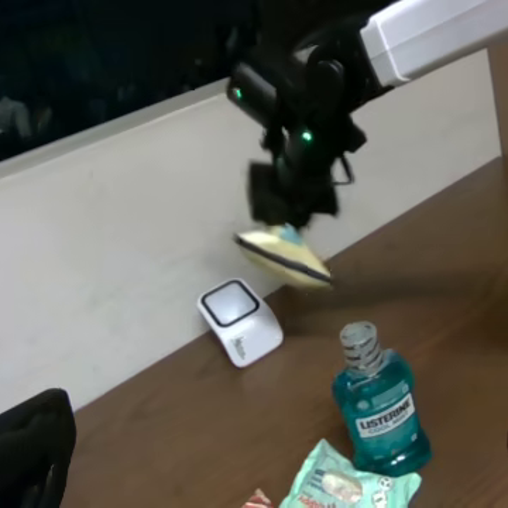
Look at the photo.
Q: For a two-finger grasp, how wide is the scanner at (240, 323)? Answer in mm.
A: 89
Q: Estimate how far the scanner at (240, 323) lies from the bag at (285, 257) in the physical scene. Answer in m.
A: 0.194
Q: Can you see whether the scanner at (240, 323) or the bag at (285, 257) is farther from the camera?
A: scanner
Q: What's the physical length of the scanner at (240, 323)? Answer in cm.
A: 13.5
